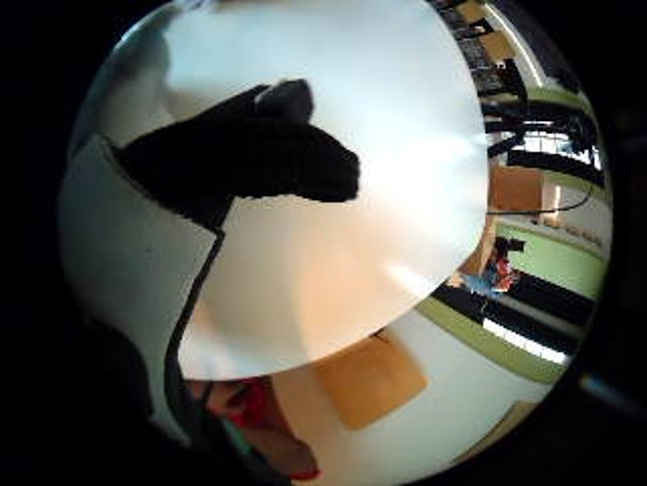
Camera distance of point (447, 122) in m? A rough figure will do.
0.11
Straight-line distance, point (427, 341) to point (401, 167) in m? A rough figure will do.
0.66
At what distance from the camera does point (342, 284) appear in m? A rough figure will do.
0.11
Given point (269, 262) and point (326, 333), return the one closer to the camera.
point (269, 262)
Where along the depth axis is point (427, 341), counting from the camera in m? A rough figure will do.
0.44
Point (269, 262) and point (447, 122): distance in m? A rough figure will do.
0.22
